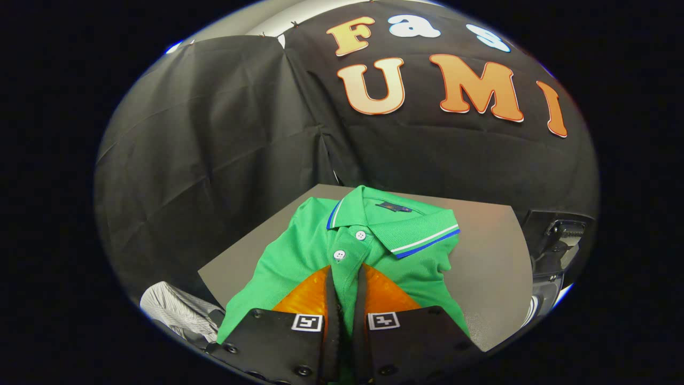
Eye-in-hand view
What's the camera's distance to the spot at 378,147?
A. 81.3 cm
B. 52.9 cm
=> A.
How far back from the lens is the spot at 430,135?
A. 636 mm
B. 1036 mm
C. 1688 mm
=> A.
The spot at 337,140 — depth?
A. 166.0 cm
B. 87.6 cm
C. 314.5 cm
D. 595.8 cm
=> B.
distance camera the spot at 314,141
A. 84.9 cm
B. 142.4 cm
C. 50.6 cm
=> A.
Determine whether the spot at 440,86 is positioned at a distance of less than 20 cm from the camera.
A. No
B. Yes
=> A.
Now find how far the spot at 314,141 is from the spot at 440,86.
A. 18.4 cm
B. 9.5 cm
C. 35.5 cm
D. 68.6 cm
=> D.
